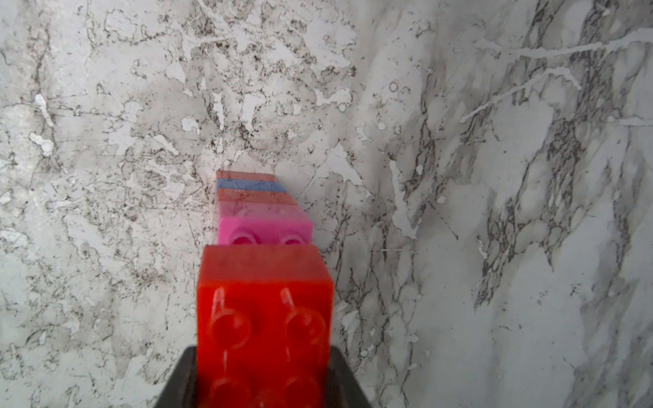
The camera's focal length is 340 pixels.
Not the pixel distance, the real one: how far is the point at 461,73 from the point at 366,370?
0.181m
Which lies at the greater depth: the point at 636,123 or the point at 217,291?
the point at 636,123
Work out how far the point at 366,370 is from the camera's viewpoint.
0.241m
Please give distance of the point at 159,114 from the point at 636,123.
0.302m
